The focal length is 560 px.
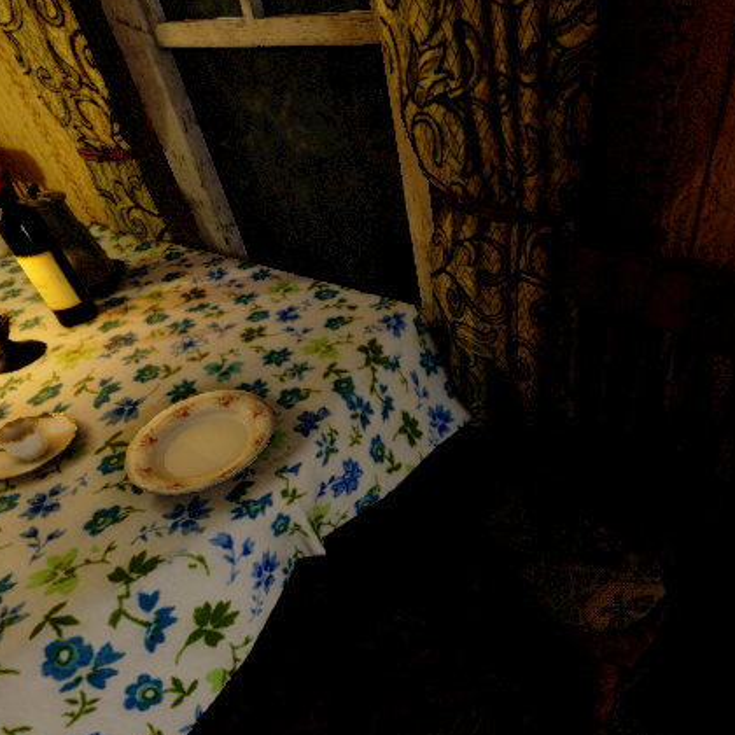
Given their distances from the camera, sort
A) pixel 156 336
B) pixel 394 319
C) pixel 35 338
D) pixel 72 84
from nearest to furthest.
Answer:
1. pixel 394 319
2. pixel 156 336
3. pixel 35 338
4. pixel 72 84

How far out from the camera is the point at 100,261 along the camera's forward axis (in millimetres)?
1893

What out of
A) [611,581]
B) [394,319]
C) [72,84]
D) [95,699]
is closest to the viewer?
[95,699]

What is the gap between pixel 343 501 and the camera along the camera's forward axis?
1.23 meters

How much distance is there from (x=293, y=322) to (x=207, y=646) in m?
0.82

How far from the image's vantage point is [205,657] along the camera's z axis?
1034mm

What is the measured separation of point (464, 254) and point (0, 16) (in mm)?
1602

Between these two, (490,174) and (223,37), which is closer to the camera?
(490,174)

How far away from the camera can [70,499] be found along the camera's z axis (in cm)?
116

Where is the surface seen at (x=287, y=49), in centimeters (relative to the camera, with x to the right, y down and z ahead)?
(-19, -80, 160)

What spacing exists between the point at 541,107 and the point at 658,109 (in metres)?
0.23

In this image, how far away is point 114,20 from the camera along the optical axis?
1.84 metres

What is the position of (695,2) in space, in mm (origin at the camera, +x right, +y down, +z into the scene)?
(529, -575, 916)

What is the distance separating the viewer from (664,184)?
108 cm

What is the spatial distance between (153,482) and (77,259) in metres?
1.01

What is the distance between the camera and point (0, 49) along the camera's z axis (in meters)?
2.40

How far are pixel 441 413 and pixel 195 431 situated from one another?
2.08 feet

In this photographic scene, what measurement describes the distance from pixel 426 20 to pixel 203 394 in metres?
0.84

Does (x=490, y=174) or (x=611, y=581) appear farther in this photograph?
(x=490, y=174)

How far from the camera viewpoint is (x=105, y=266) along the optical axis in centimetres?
191

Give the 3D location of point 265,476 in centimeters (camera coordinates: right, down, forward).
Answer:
(-19, 22, 110)

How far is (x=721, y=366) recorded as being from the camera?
1.18m

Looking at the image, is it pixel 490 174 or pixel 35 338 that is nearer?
pixel 490 174
